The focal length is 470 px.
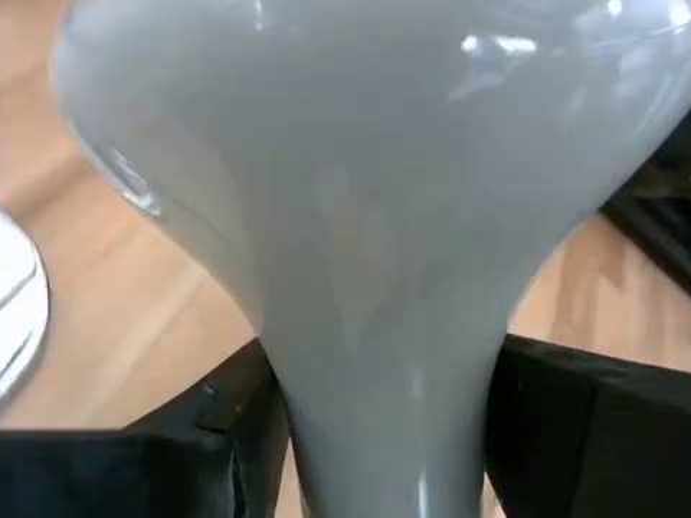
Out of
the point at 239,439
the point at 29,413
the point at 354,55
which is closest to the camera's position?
the point at 239,439

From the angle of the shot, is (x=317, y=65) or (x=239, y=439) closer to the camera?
(x=239, y=439)

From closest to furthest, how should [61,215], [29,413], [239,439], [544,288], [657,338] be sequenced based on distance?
[239,439] < [29,413] < [61,215] < [544,288] < [657,338]

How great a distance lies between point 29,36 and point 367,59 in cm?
24.5

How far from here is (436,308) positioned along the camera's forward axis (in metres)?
0.082

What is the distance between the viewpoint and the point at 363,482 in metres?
0.091

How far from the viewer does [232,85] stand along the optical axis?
85 millimetres

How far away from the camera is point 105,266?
8.13 inches

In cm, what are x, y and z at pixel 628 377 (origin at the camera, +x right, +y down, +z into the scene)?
(3.9, 1.7, 6.7)

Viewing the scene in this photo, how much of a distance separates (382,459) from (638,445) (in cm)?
4.5

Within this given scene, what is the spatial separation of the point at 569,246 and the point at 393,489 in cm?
38.2

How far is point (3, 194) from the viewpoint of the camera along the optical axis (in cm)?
19.6

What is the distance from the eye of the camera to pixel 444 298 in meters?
0.082

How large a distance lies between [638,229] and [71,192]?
0.496m

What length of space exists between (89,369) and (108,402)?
1.6cm

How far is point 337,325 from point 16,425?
0.155 m

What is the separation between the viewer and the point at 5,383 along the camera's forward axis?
0.547 feet

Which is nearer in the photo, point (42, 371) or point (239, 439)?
point (239, 439)

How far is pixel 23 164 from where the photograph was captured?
206 millimetres

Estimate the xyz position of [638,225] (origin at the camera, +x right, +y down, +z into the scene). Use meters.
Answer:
(0.288, -0.033, 0.476)

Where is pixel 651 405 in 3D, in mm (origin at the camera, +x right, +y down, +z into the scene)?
(37, 18, 58)

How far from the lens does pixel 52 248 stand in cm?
19.7

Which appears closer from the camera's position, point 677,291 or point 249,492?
point 249,492
